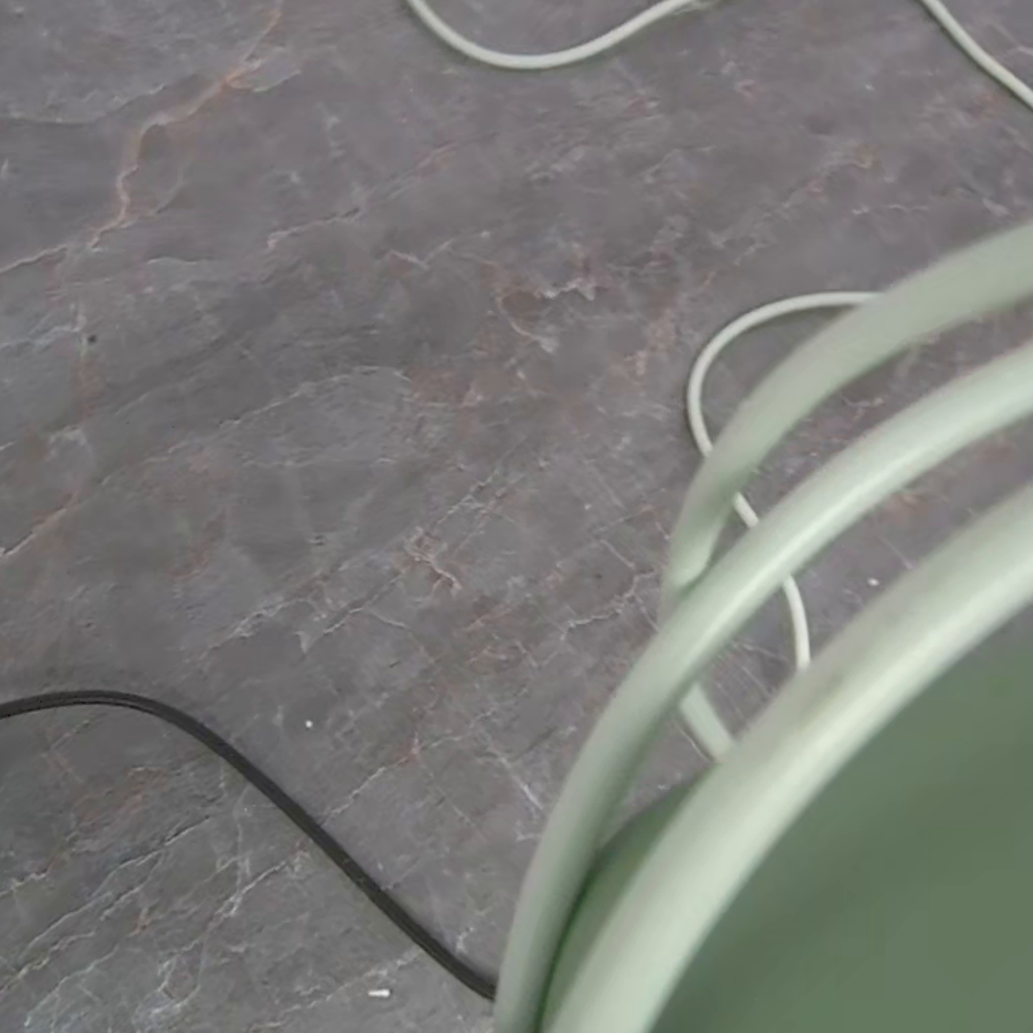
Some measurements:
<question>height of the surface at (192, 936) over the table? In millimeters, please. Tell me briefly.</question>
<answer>Its height is 0 mm.</answer>
